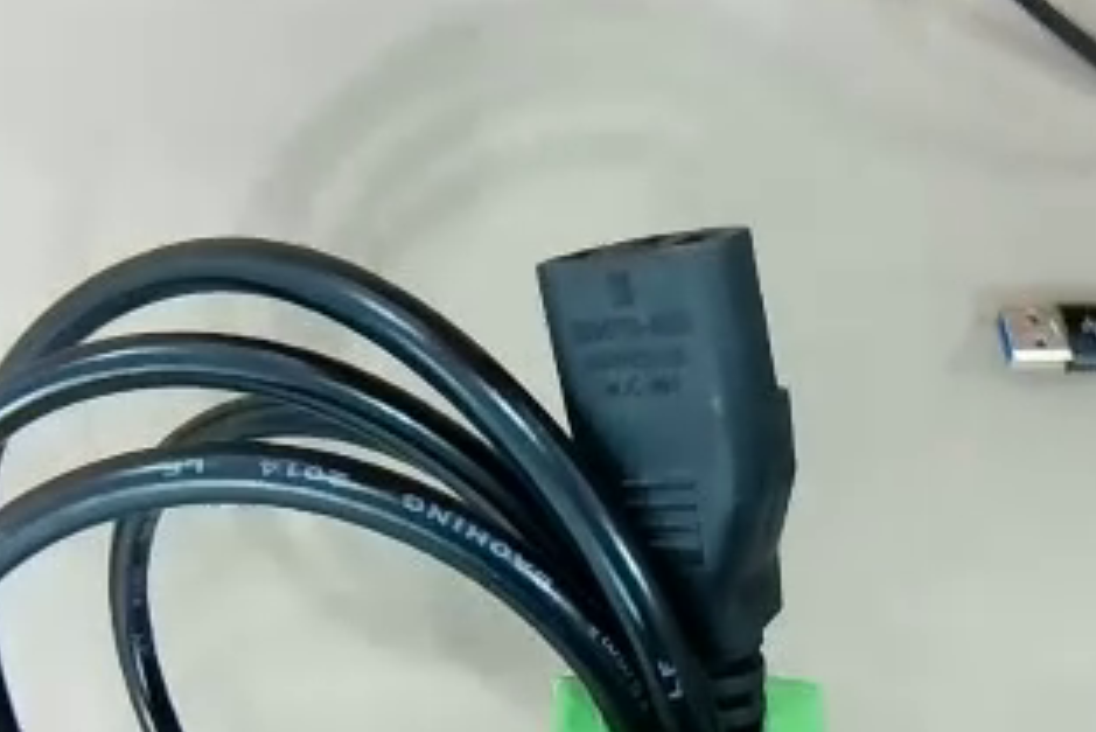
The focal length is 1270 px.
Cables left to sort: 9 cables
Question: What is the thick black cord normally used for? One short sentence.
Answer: It carries electrical power to a device.

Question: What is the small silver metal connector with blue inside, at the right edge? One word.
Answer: USB

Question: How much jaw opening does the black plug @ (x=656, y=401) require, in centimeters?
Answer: Around 1.9 cm, I'd say.

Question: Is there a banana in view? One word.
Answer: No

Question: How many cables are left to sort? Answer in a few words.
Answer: 9 cables

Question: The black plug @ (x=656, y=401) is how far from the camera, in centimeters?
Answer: The black plug @ (x=656, y=401) sits about 12.6 cm away.

